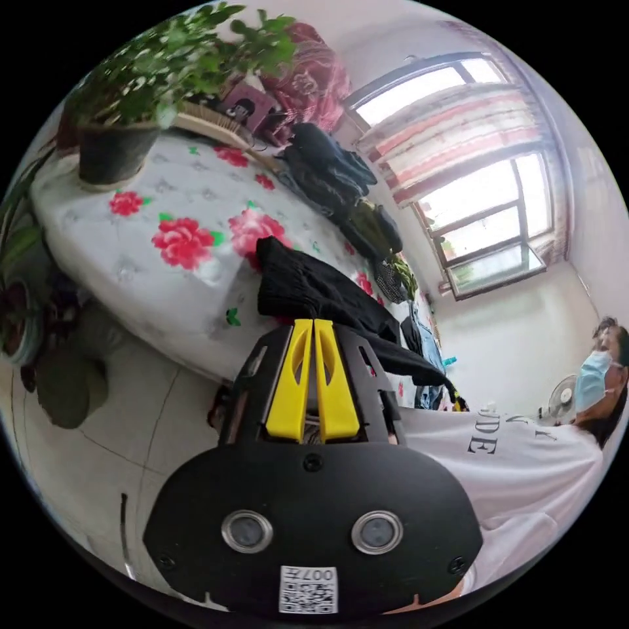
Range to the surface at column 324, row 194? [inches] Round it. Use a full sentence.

In camera coordinates, the surface at column 324, row 194 has a depth of 28 inches.

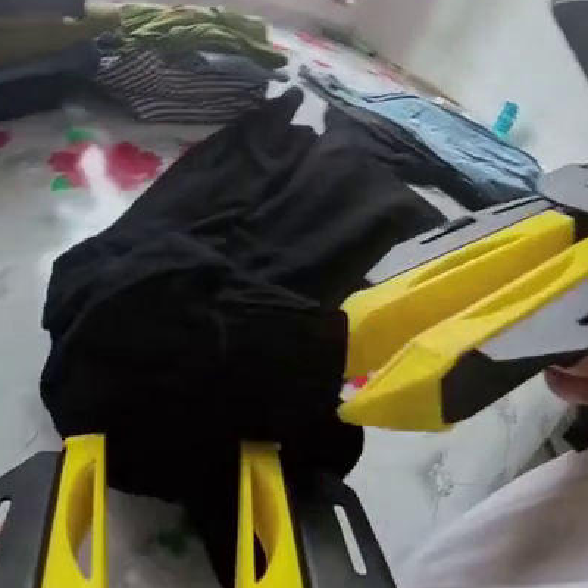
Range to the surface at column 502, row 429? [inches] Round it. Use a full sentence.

In camera coordinates, the surface at column 502, row 429 has a depth of 21 inches.

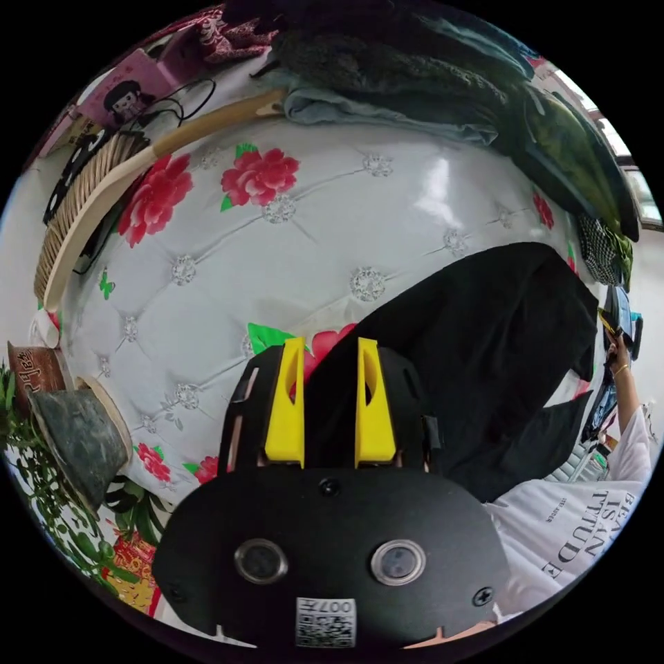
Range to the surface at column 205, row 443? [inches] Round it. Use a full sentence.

In camera coordinates, the surface at column 205, row 443 has a depth of 9 inches.

